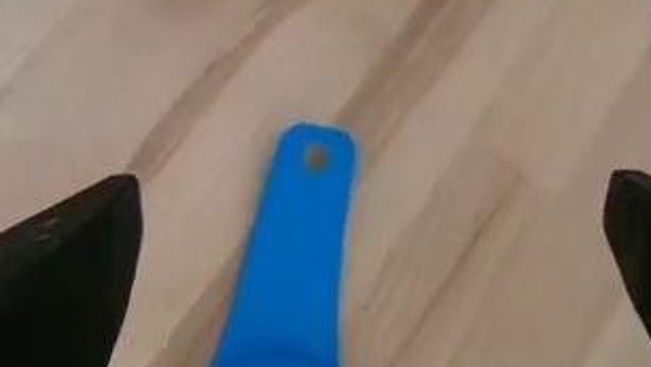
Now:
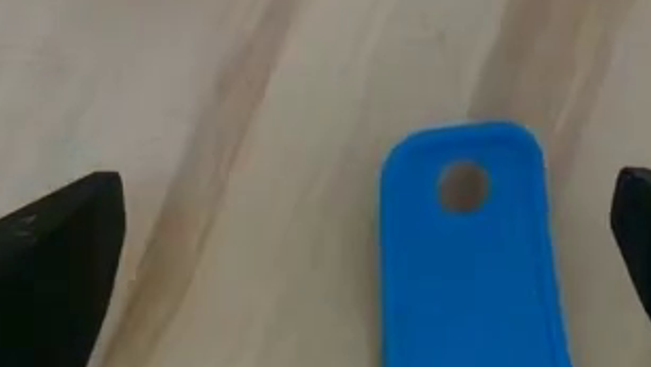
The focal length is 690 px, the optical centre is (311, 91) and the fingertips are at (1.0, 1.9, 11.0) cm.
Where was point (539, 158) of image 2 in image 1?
[357, 158]
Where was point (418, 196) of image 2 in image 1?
[295, 156]
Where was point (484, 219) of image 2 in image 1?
[322, 177]
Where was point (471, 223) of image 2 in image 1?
[316, 177]
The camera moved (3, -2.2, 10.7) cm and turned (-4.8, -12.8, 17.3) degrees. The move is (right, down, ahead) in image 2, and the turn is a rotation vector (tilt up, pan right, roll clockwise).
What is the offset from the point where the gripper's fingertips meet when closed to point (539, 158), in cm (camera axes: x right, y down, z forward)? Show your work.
Match in image 1: (357, 158)
Lens distortion: small
With the camera's turn undone = (357, 158) rotated by (4.8, 12.8, -17.3) degrees = (524, 61)
Parallax in y = 61 - 158 = -97 px
Pixels from centre = 61 - 91 = -30 px
Depth = (focal length * move down - pixels from centre * move ahead) / parallax = (690 * (-2.2) - (-30) * 10.7) / (-97) = (-1518 - (-321)) / (-97) = -1197 / (-97) = 12.3 cm
Right of the camera = (x - centre x) * depth / focal length = (539 - 311) * 12.3 / 690 = 4.1 cm
Down from the camera = (y - centre y) * depth / focal length = (158 - 91) * 12.3 / 690 = 1.2 cm
Offset = (right, down, depth) - fingertips = (4.1, 1.2, 12.3) - (1.0, 1.9, 11.0) = (3.1, -0.7, 1.3) cm
If I closed now, would that point be between the fingertips? no
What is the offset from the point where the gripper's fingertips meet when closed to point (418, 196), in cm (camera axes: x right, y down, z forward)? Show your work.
Match in image 1: (295, 156)
Lens distortion: small
With the camera's turn undone = (295, 156) rotated by (4.8, 12.8, -17.3) degrees = (460, 78)
Parallax in y = 78 - 196 = -118 px
Pixels from centre = 78 - 91 = -13 px
Depth = (focal length * move down - pixels from centre * move ahead) / parallax = (690 * (-2.2) - (-13) * 10.7) / (-118) = (-1518 - (-139.1)) / (-118) = -1378.9 / (-118) = 11.7 cm
Right of the camera = (x - centre x) * depth / focal length = (418 - 311) * 11.7 / 690 = 1.8 cm
Down from the camera = (y - centre y) * depth / focal length = (196 - 91) * 11.7 / 690 = 1.8 cm
Offset = (right, down, depth) - fingertips = (1.8, 1.8, 11.7) - (1.0, 1.9, 11.0) = (0.8, -0.1, 0.7) cm
If I closed now, would that point be between the fingertips? maybe
